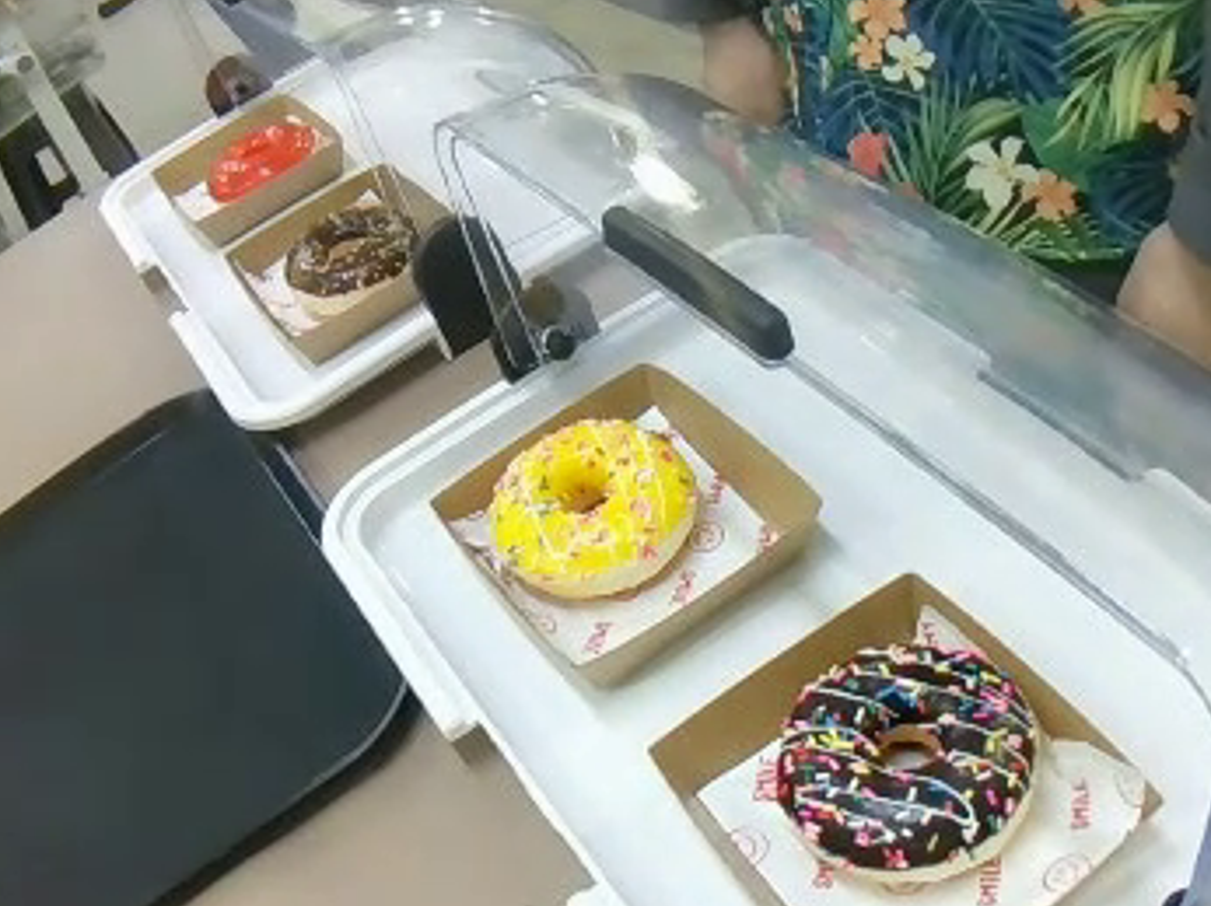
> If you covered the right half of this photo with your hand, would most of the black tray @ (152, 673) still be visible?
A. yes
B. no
A
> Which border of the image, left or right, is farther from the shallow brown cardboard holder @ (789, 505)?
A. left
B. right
A
